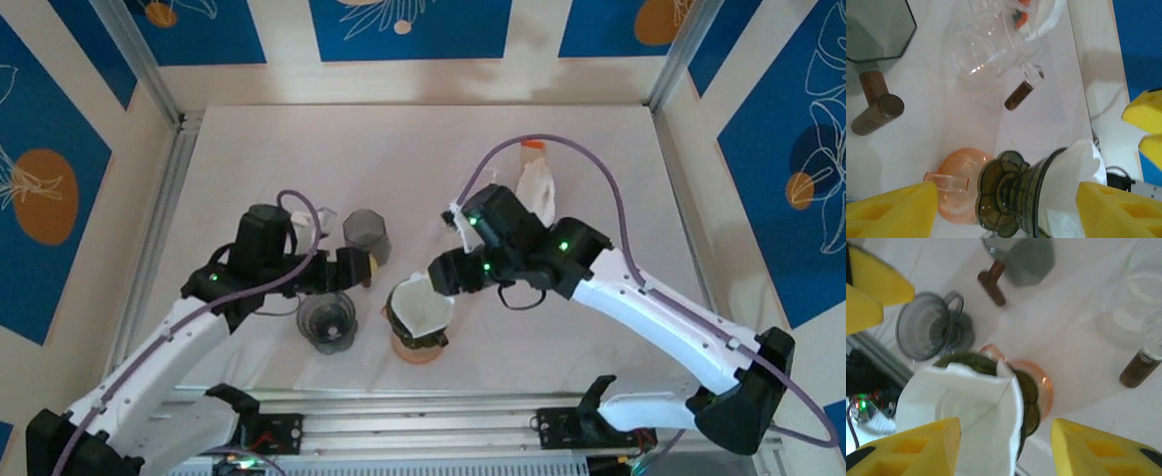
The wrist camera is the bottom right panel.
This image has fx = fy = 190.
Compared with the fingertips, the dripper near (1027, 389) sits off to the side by 2cm right.
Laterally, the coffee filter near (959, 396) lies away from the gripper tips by 4cm left.
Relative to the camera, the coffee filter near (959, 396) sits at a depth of 18cm.
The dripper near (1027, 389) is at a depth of 21cm.
